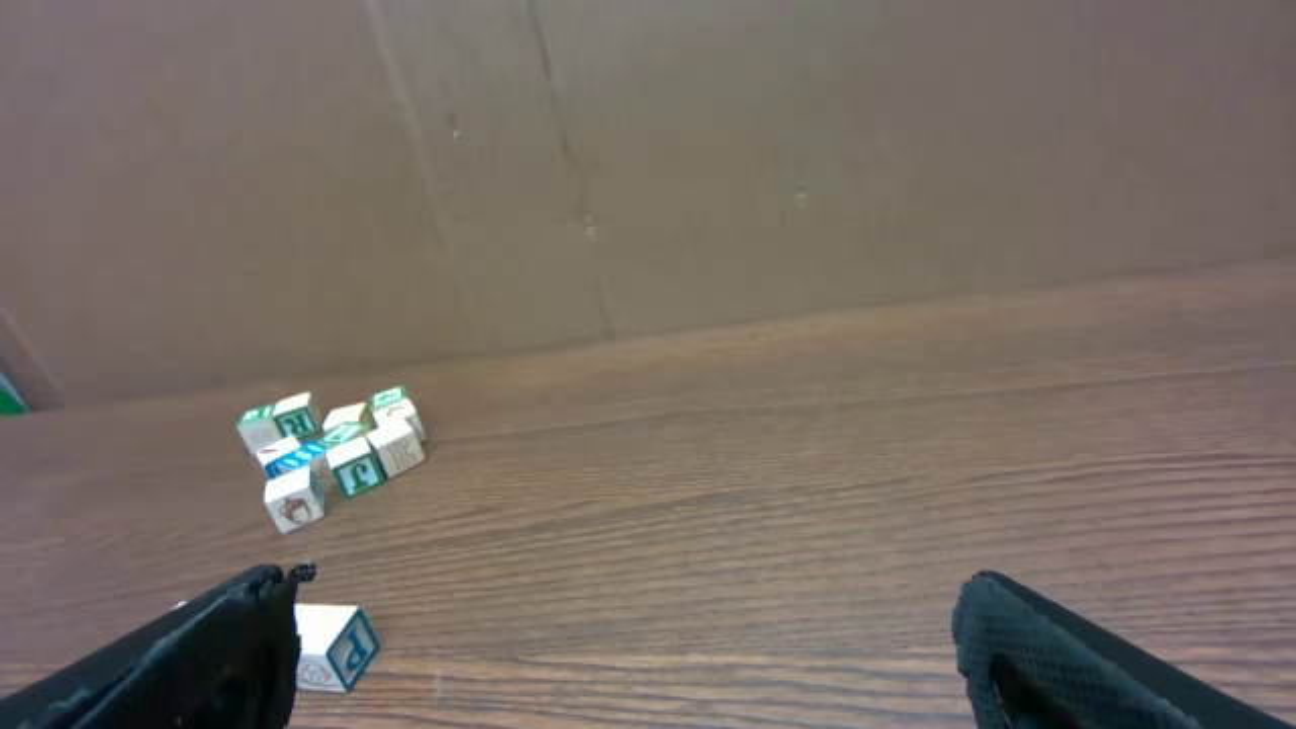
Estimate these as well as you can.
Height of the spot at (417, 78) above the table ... 26.8 centimeters
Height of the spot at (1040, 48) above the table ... 19.3 centimeters
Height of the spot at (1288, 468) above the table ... 0.0 centimeters
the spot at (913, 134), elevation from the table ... 14.7 centimeters
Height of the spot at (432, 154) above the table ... 20.4 centimeters
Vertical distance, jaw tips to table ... 18.2 centimeters
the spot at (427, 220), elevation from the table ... 14.5 centimeters
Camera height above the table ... 25.3 centimeters
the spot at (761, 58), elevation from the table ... 22.5 centimeters
